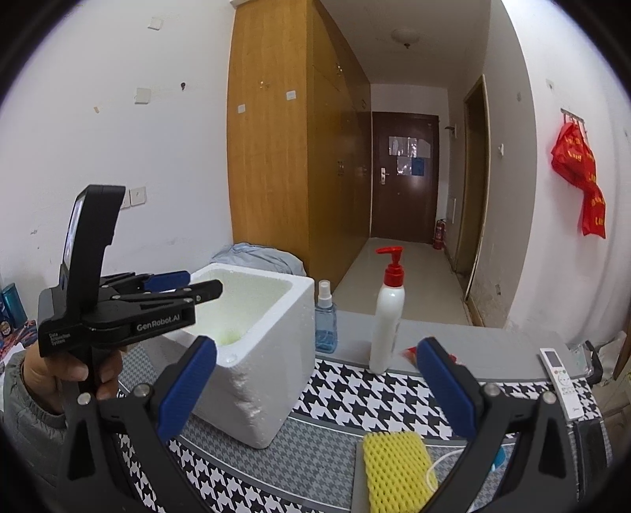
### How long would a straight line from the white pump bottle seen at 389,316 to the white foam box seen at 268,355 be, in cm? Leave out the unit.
17.5

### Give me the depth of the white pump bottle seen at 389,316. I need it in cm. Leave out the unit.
31.4

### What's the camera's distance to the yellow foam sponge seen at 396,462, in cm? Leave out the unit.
17.5

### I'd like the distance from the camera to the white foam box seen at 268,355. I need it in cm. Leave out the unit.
21.5

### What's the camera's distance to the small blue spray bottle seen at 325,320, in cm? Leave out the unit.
38.9

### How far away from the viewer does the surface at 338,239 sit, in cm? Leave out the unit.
208.7

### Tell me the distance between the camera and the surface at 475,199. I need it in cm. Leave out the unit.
212.3

